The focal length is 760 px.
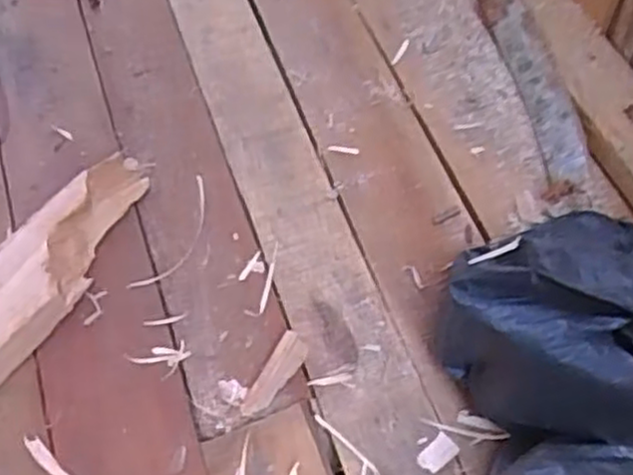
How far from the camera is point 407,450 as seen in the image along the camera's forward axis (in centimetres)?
47.2

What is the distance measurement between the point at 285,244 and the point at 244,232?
0.032 meters

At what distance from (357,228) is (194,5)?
0.276m

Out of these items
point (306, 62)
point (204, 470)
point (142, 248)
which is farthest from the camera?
point (306, 62)

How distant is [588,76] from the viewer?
596mm

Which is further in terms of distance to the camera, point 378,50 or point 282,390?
point 378,50

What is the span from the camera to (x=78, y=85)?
0.630 meters

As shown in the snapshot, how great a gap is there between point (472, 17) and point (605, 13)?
111mm

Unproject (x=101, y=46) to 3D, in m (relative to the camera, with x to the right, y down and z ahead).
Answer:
(-0.185, -0.164, 0.652)

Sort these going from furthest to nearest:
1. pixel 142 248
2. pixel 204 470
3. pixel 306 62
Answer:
1. pixel 306 62
2. pixel 142 248
3. pixel 204 470

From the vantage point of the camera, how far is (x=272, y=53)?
661 mm

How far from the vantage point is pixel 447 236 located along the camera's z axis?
1.820 feet

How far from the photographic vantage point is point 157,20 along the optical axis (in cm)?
67.9

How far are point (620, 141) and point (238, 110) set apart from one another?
0.962 ft

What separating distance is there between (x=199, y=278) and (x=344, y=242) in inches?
4.22

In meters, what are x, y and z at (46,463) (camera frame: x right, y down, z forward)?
(-0.166, 0.139, 0.464)

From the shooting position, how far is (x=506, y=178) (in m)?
0.586

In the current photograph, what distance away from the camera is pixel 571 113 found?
0.579 metres

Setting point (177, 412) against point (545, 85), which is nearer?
point (177, 412)

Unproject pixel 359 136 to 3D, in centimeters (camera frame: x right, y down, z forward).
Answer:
(3.4, -8.1, 60.5)

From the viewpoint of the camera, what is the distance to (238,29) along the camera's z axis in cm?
67.2

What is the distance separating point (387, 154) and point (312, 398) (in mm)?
206

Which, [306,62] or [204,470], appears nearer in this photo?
[204,470]
